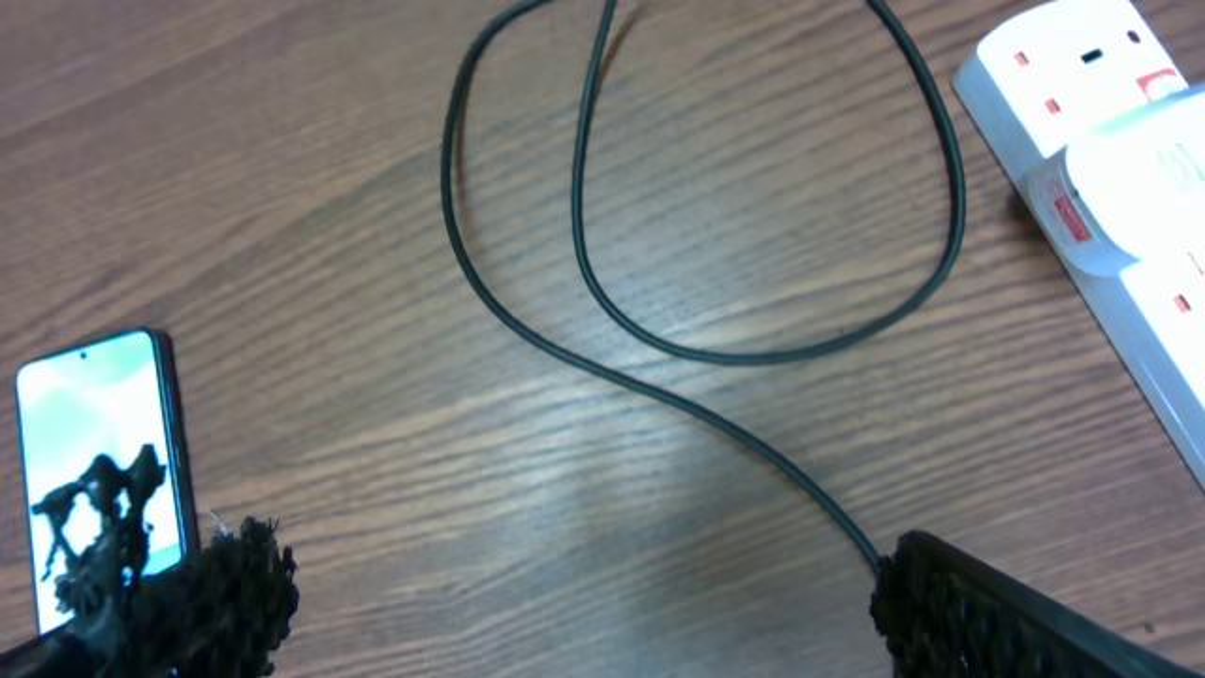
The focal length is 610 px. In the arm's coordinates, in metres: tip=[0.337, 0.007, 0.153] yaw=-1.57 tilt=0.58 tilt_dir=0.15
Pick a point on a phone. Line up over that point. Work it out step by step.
Phone: pixel (98, 394)
Spot straight below the gripper: (636, 474)
Offset right in the image: about -0.248 m
Offset up in the image: about 0.033 m
Image right, in the arm's axes = (cos(yaw), sin(yaw)) = (cos(-1.57), sin(-1.57)) = (0.001, -1.000)
Image up, in the arm's axes = (-sin(yaw), cos(yaw)) = (1.000, 0.001)
Move = offset right * image right + offset up * image up = -0.248 * (0.001, -1.000) + 0.033 * (1.000, 0.001) = (0.033, 0.248) m
Target = tip + move = (0.337, 0.007) + (0.033, 0.248) = (0.370, 0.255) m
Distance to move = sqrt(0.033^2 + 0.248^2) = 0.250 m
Already lined up (within 0.02 m)? 0.250 >= 0.02, so no
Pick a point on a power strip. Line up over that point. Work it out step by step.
Power strip: pixel (1068, 68)
Spot straight below the gripper: (636, 474)
Offset right in the image: about 0.168 m
Offset up in the image: about 0.156 m
Image right, in the arm's axes = (cos(yaw), sin(yaw)) = (cos(-1.57), sin(-1.57)) = (0.001, -1.000)
Image up, in the arm's axes = (-sin(yaw), cos(yaw)) = (1.000, 0.001)
Move = offset right * image right + offset up * image up = 0.168 * (0.001, -1.000) + 0.156 * (1.000, 0.001) = (0.156, -0.168) m
Target = tip + move = (0.337, 0.007) + (0.156, -0.168) = (0.493, -0.161) m
Distance to move = sqrt(0.156^2 + (-0.168)^2) = 0.229 m
Already lined up (within 0.02 m)? 0.229 >= 0.02, so no
